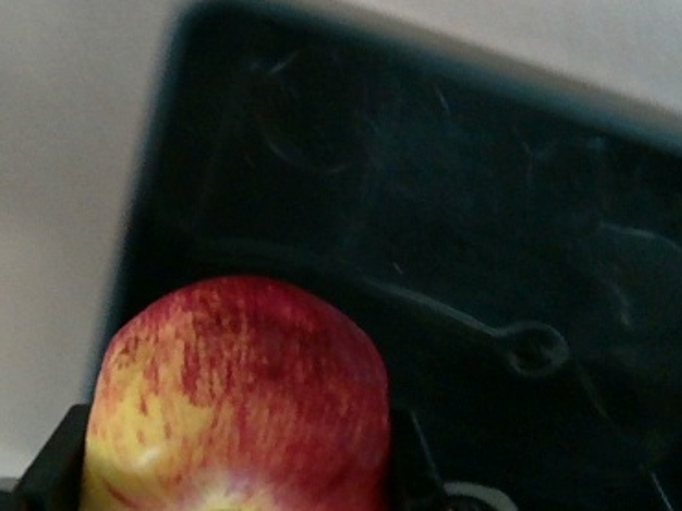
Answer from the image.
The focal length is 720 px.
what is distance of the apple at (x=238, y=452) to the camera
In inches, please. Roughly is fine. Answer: It's about 5 in away.
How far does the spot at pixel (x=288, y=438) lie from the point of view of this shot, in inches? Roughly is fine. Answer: Maybe 5 in.
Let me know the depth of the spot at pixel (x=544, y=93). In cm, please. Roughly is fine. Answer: The depth is 26 cm.
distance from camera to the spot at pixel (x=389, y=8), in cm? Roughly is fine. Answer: 25 cm, roughly.
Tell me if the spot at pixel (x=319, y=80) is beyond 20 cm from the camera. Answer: Yep
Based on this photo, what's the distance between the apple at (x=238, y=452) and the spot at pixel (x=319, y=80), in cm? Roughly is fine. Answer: Roughly 17 cm.
